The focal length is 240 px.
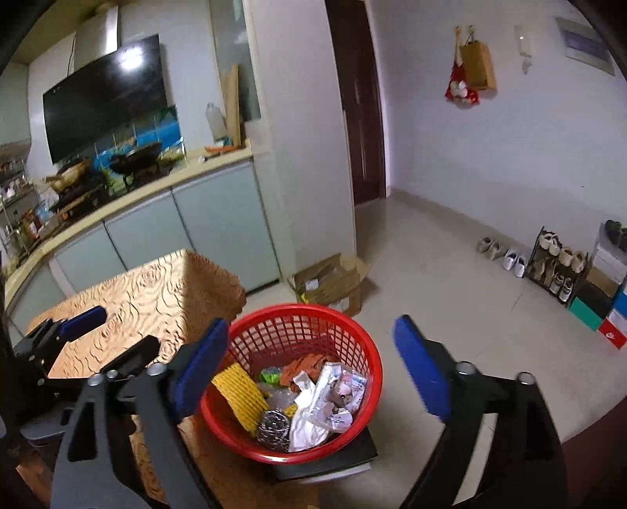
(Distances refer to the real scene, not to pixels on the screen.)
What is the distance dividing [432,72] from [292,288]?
72.21 inches

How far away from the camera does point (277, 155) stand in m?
0.781

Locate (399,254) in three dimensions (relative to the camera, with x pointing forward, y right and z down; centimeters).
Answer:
(148.2, 56.2, -1.7)

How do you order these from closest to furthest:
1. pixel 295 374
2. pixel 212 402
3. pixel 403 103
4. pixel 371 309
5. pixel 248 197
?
pixel 212 402
pixel 295 374
pixel 248 197
pixel 371 309
pixel 403 103

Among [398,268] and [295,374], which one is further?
[398,268]

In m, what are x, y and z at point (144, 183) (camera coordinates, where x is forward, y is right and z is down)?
(0.884, -0.772, -0.344)

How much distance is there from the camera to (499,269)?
119.4 cm

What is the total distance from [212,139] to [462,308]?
1753 mm

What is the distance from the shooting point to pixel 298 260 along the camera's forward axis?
1048mm

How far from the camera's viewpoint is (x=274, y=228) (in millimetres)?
1115

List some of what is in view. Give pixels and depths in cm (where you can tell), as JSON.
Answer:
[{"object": "steel scourer", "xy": [274, 425], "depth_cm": 22.7}, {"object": "red mesh basket", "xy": [301, 313]}, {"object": "yellow foam net", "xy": [238, 394]}, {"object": "gold rose-pattern cloth", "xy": [156, 290], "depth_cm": 37.9}, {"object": "white plastic bag", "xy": [334, 404], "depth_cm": 22.4}, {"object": "shoe rack", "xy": [557, 265]}]

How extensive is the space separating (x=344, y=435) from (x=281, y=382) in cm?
15.7

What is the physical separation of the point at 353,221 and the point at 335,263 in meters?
0.211

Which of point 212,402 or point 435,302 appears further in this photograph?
point 435,302

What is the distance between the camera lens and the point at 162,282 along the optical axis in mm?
400

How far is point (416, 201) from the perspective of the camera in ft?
6.596

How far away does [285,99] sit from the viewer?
691 millimetres

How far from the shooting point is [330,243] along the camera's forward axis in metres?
1.085
